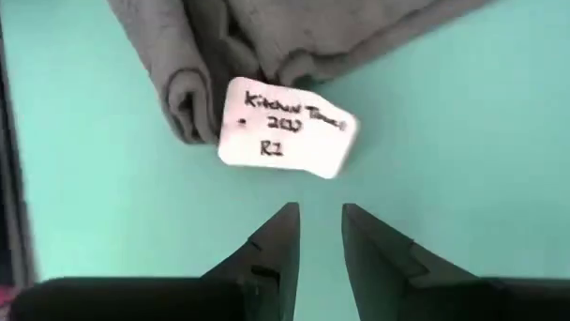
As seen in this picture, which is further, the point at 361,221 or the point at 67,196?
the point at 67,196

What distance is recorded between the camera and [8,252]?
185mm

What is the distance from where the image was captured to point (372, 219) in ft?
0.29

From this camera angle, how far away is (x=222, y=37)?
0.14m

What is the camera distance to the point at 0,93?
183 millimetres

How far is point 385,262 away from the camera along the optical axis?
0.07 metres

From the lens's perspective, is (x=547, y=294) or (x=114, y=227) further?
(x=114, y=227)

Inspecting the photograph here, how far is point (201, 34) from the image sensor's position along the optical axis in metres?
0.14

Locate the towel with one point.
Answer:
(185, 88)

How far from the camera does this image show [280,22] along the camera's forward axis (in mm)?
131

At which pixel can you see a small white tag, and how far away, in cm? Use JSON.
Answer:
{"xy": [288, 128], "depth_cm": 12.9}

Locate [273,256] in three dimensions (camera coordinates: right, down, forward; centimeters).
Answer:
(-0.3, 2.1, 6.7)

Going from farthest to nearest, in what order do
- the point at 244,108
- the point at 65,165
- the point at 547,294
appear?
the point at 65,165, the point at 244,108, the point at 547,294

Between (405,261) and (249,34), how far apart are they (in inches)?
4.48

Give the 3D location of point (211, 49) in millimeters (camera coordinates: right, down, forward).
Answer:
(-34, -52, 143)

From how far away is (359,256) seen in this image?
0.283 ft

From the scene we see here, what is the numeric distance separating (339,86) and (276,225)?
0.08m

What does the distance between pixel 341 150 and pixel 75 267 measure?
6.59 inches

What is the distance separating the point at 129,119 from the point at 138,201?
4.2 cm
